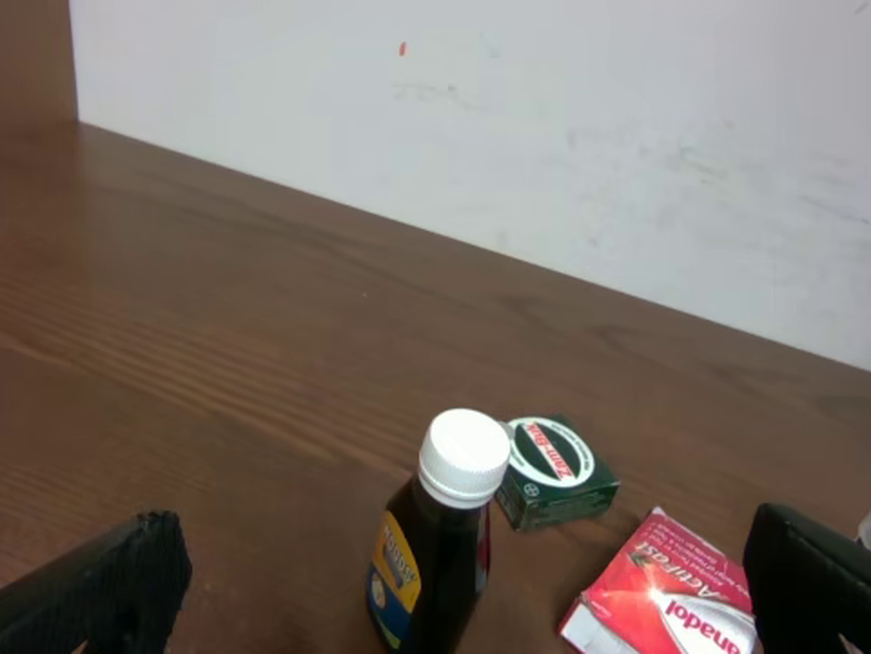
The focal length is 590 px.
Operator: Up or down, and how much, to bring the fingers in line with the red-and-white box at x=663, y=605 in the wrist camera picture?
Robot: down: 148 millimetres
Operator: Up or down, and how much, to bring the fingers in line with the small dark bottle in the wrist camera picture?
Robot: down: 91 millimetres
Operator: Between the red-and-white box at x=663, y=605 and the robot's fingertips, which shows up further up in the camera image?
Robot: the robot's fingertips
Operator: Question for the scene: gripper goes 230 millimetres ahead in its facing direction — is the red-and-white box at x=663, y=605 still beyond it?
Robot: no
